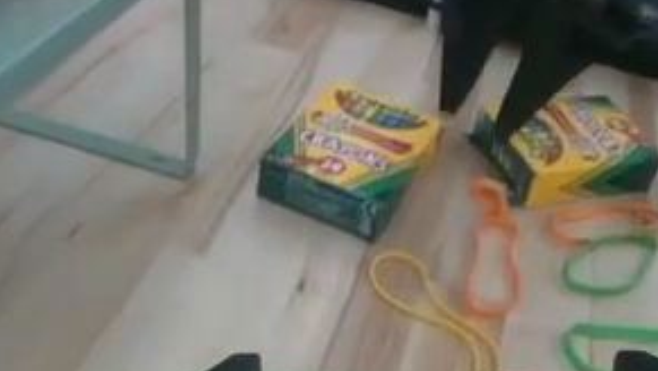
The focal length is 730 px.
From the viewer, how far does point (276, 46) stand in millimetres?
547

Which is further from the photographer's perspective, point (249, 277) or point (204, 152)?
point (204, 152)

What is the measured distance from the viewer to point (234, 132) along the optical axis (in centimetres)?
45.9

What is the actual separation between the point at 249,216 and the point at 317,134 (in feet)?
0.200

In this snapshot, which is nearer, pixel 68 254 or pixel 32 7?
pixel 32 7

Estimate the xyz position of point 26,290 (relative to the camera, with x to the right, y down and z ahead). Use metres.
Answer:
(-0.139, 0.049, 0.344)

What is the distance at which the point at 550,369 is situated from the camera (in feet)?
1.112

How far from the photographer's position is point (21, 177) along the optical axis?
0.404 m

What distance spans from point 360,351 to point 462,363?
48mm

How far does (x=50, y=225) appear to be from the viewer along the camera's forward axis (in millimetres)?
379

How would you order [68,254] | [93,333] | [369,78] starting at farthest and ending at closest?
[369,78]
[68,254]
[93,333]

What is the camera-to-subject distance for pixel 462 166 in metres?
0.459

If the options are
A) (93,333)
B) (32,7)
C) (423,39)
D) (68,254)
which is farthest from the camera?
(423,39)

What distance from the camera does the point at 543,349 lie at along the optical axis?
348 mm

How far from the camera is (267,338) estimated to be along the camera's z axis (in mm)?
337

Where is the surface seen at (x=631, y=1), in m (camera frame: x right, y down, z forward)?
(0.134, -0.081, 0.322)

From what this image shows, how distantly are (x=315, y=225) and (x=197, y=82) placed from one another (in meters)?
0.097

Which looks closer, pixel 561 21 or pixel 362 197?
pixel 561 21

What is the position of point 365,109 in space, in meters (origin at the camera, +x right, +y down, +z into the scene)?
(0.023, -0.045, 0.444)

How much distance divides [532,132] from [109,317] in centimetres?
26.8

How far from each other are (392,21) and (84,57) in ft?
0.775

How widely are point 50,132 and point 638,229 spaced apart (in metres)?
0.350

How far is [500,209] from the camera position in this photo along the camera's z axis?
0.430 m
